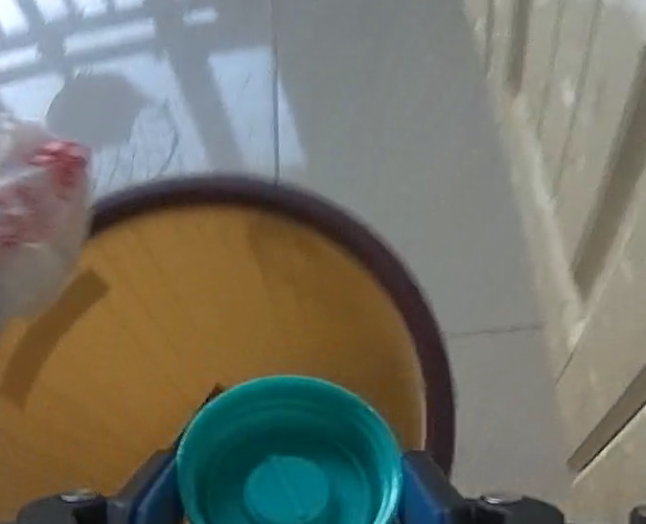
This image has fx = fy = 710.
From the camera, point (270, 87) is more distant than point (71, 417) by 33.5 cm.
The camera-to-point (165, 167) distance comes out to 70.5 cm.
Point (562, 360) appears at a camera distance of 44.1 cm.
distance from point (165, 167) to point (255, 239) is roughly 36.2 cm
